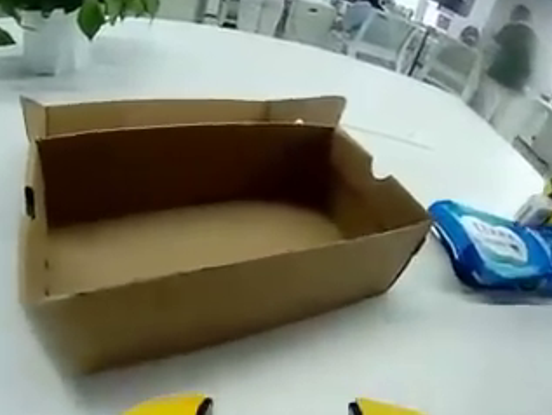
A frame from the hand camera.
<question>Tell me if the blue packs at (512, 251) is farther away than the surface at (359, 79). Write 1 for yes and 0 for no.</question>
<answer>0</answer>
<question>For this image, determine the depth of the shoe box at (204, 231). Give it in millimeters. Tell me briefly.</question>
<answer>The shoe box at (204, 231) sits 330 millimeters from the camera.</answer>
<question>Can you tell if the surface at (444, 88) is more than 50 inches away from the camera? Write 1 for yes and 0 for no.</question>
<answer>1</answer>
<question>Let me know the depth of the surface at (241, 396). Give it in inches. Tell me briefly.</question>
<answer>The surface at (241, 396) sits 8.6 inches from the camera.</answer>
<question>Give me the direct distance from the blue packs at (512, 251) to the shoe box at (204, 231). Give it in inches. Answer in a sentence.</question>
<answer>The vector from the blue packs at (512, 251) to the shoe box at (204, 231) has a length of 13.8 inches.</answer>
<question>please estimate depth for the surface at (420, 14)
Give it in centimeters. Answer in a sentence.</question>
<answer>The estimated depth of the surface at (420, 14) from the camera is 306.4 centimeters.</answer>
